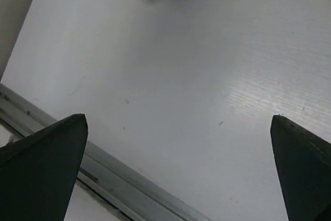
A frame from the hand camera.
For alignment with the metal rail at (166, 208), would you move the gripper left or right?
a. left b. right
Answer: a
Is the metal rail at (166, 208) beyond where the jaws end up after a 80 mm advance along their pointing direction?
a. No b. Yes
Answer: a
